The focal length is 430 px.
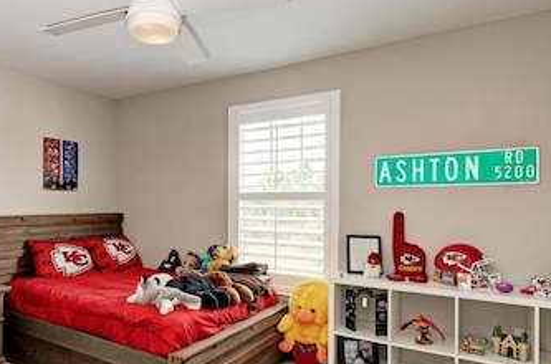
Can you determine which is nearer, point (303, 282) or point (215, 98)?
point (303, 282)

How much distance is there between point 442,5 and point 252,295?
7.12 ft

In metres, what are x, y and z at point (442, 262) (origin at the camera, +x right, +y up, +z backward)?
(1.06, -0.54, -3.11)

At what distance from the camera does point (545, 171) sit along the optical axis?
2968 millimetres

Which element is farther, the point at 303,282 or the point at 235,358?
the point at 303,282

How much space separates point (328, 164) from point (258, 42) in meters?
1.08

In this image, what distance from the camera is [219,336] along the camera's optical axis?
8.43 ft

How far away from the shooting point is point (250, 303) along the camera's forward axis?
3.05m

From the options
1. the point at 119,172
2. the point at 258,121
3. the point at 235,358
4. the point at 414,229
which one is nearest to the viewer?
the point at 235,358

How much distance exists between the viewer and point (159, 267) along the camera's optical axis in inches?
165

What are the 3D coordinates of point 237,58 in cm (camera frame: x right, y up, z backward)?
(-33, 97, -349)

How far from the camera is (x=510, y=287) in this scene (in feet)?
9.23

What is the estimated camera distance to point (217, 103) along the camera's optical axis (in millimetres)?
4038

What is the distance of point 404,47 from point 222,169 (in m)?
1.75

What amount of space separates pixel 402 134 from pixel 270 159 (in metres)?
1.05

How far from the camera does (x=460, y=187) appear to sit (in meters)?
3.17

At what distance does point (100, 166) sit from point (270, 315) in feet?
8.08

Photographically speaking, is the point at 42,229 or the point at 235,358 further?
the point at 42,229

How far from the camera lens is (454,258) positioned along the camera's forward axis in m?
3.09

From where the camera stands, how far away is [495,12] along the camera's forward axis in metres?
2.96

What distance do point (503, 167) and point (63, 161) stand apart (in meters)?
3.56

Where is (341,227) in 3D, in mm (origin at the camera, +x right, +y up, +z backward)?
(475, -361, -3494)

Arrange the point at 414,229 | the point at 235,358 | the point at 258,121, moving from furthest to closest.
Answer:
the point at 258,121 > the point at 414,229 > the point at 235,358
